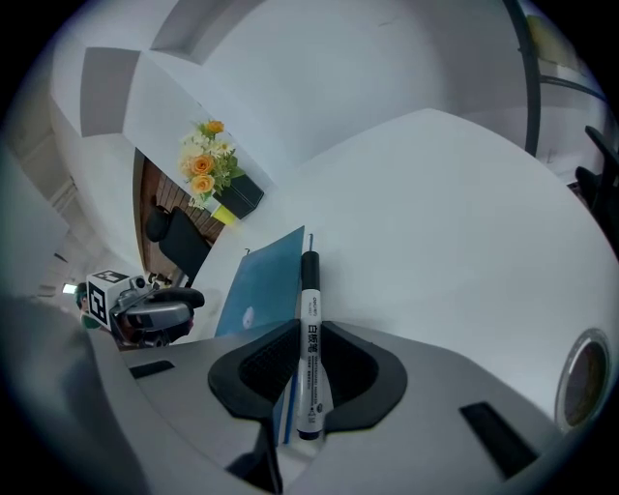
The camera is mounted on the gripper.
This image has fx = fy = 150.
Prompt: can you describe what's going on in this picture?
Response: it's a fisheye view of a white table in a bright room, with a gripper's black fingers at the bottom around a marker. a blue notebook or folder lies on the table, and there's a flower arrangement farther back. a black chair and another device with a black and white square marker are off to the left.

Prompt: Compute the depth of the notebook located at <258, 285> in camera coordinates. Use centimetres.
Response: ~16.2 centimeters

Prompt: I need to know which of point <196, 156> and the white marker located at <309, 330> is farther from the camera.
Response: point <196, 156>

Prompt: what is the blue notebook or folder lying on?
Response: the white table

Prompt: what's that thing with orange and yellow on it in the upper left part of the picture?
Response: it's a bunch of flowers in a dark planter.

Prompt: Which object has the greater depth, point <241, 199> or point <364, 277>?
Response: point <241, 199>

